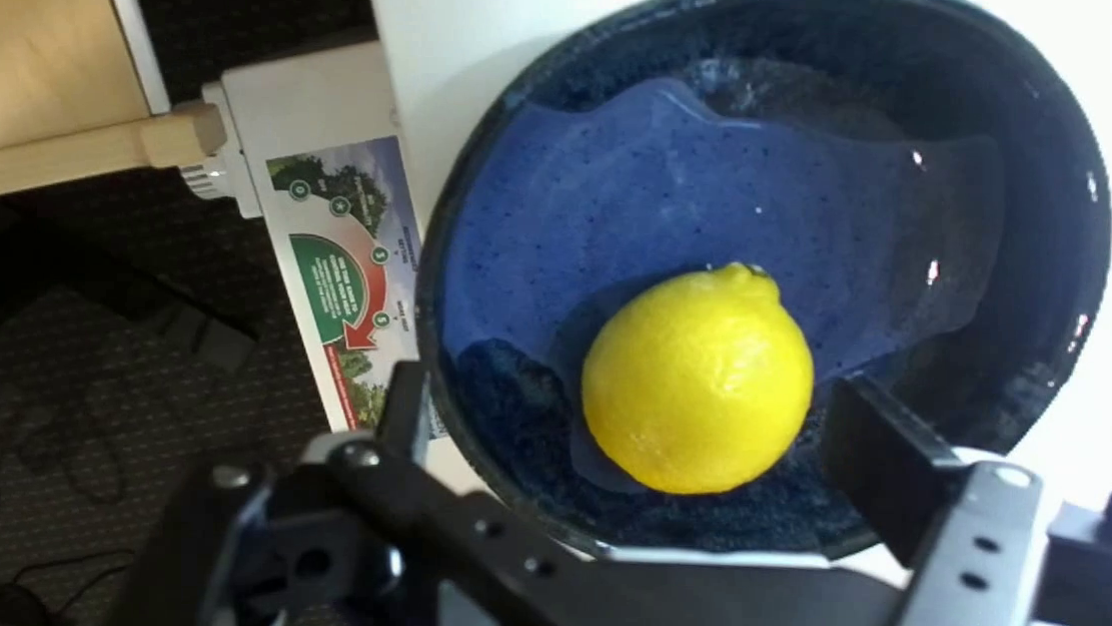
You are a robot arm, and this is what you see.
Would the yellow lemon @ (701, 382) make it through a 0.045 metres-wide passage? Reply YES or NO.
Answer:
NO
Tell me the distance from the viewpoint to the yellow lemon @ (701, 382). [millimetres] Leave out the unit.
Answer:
228
